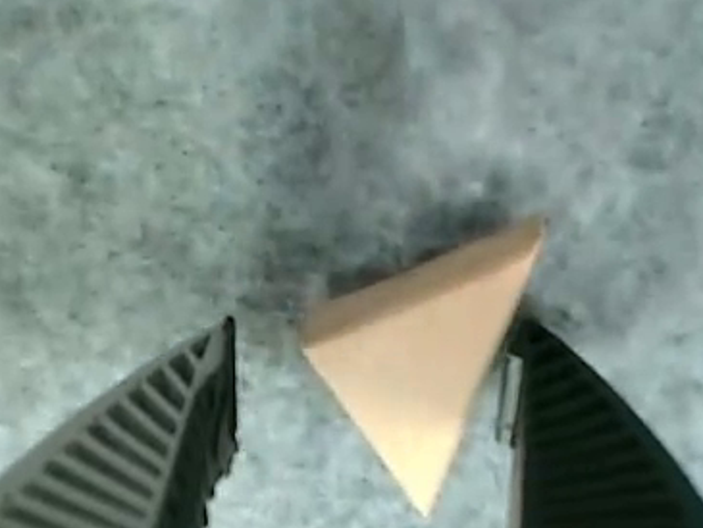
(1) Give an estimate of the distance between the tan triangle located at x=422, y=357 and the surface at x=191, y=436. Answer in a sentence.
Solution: The distance from the tan triangle located at x=422, y=357 to the surface at x=191, y=436 is 0.032 meters.
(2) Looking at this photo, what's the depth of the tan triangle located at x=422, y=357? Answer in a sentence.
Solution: In camera coordinates, the tan triangle located at x=422, y=357 has a depth of 0.116 meters.
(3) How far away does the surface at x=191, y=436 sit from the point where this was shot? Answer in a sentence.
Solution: The surface at x=191, y=436 is at a depth of 0.101 meters.
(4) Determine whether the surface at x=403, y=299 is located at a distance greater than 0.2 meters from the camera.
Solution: No.
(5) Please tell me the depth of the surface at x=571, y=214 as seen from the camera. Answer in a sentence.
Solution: The distance between the lens and the surface at x=571, y=214 is 0.114 meters.
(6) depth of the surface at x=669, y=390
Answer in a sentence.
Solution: From where the picture was taken, the surface at x=669, y=390 is about 0.129 meters away.
